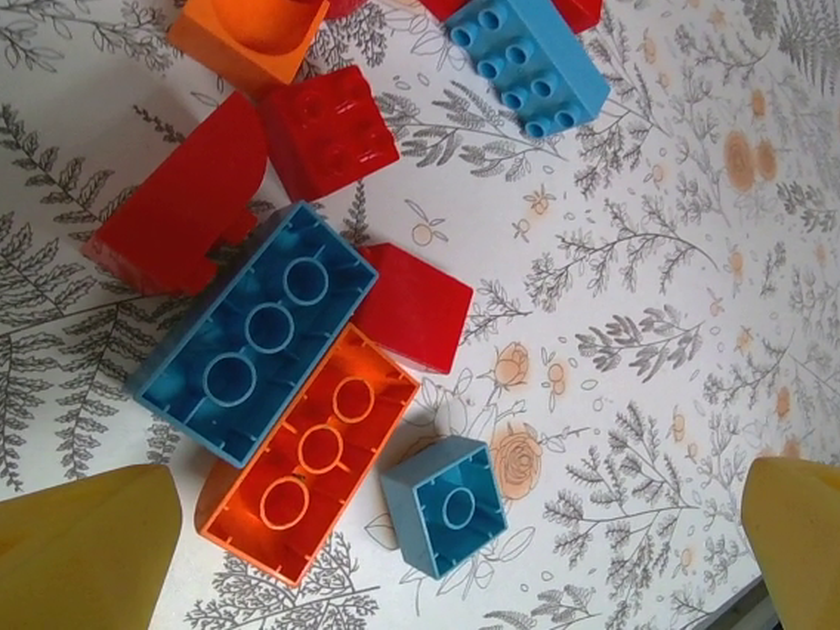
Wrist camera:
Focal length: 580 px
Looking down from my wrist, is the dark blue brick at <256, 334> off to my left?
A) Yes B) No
A) Yes

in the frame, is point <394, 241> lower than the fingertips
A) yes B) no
B) no

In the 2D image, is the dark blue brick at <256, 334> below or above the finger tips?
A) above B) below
A) above

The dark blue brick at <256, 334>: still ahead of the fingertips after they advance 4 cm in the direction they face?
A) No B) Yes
B) Yes

